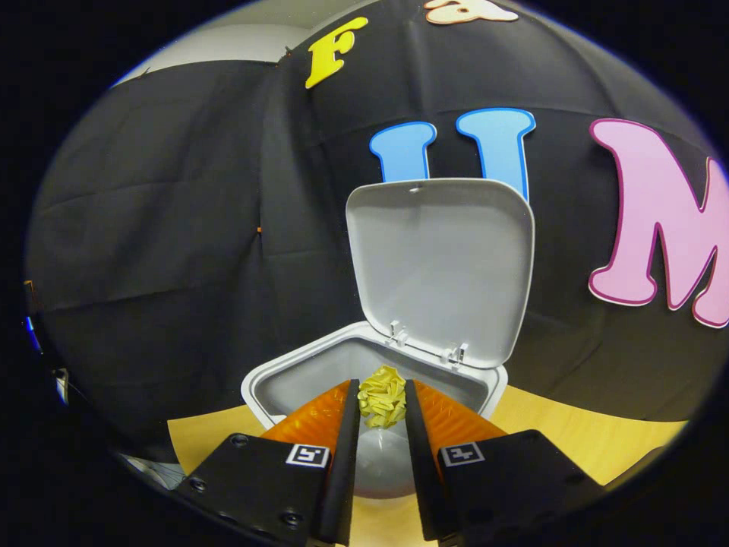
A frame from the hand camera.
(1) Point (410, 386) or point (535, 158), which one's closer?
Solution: point (410, 386)
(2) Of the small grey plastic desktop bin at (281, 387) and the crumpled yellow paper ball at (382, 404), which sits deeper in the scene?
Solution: the small grey plastic desktop bin
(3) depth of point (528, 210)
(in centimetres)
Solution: 14.2 centimeters
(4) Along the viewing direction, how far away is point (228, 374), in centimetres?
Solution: 76.4 centimeters
